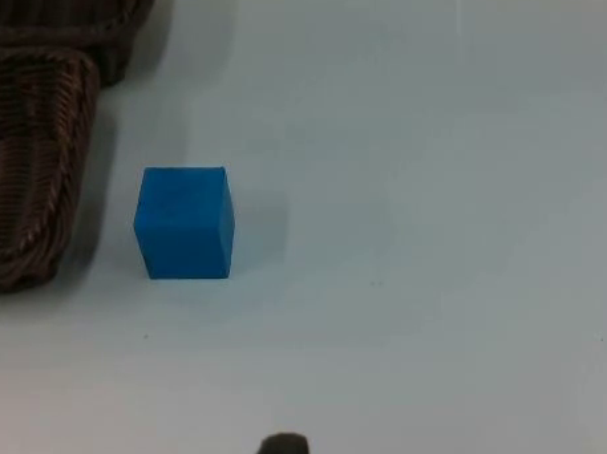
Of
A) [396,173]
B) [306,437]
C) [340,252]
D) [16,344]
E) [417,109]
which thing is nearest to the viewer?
[306,437]

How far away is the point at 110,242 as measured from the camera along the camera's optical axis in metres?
0.529

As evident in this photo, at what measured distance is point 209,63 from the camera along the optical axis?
65.4 centimetres

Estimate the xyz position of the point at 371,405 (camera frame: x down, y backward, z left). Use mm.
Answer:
(98, -436, -37)

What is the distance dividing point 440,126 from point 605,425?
0.254 metres

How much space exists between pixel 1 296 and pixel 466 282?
28.2 cm

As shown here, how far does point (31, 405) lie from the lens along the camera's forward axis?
0.449 meters

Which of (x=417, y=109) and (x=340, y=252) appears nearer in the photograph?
(x=340, y=252)

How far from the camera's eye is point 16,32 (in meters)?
0.569

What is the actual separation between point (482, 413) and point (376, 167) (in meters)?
0.201

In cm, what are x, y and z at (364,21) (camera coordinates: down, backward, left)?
(-17.0, -68.3, -5.1)

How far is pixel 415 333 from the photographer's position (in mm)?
467

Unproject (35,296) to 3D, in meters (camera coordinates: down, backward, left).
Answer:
(0.043, -0.502, 0.162)

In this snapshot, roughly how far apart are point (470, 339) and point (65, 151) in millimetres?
263

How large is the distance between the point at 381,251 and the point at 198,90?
21.2 cm

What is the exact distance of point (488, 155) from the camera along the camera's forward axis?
1.858ft

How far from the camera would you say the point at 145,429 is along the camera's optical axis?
1.427ft

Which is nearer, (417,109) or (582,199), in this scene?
(582,199)

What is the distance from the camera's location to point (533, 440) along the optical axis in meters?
0.417

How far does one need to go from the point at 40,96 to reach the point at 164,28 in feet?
0.511

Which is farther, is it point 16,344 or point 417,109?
point 417,109

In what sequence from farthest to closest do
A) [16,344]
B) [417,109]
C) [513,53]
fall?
[513,53] > [417,109] > [16,344]

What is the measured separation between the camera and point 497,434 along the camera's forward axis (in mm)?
420
